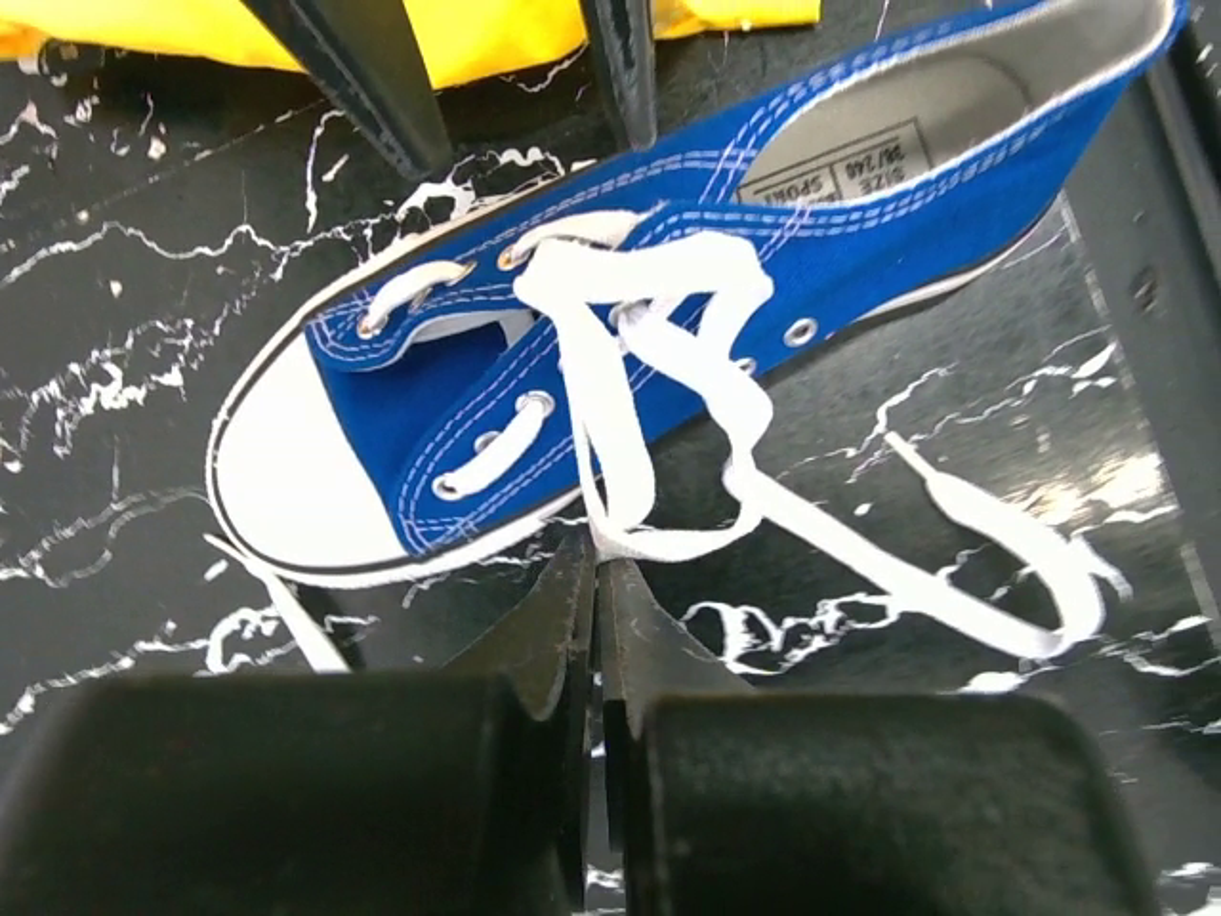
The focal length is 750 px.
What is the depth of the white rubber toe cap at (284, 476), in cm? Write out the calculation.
Actual span ≈ 5.7 cm
Edges: (245, 392), (330, 573)
Apparent span = sqrt((330 - 245)^2 + (573 - 392)^2) = 200 px
Depth = focal length * actual span / apparent span = 750 * 5.7 / 200 = 21.4 cm
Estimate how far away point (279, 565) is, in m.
0.21
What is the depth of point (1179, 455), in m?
0.21
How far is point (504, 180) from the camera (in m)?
0.23
